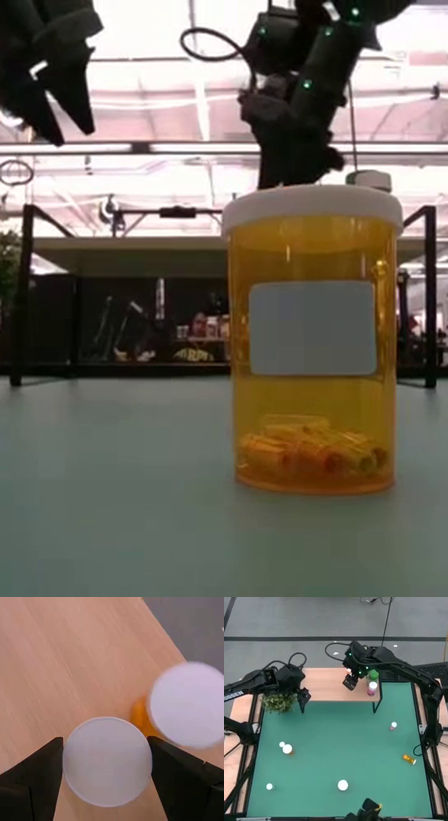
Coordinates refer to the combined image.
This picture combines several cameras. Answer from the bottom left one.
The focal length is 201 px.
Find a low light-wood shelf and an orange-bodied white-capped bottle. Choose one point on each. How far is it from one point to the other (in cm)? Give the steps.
Low light-wood shelf: at (28, 671), depth ≈ 16.3 cm
Orange-bodied white-capped bottle: at (191, 713), depth ≈ 9.7 cm
Offset across the image ≈ 10.3 cm
Depth offset = 16.3 − 9.7 = 6.6 cm
Total distance = √(offset across the image² + depth offset²) = √(10.3² + 6.6²) = 12.2 cm
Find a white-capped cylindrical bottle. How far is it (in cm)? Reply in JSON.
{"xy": [107, 760], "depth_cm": 9.5}
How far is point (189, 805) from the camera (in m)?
0.068
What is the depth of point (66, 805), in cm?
15.5
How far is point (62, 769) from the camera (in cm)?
9.7
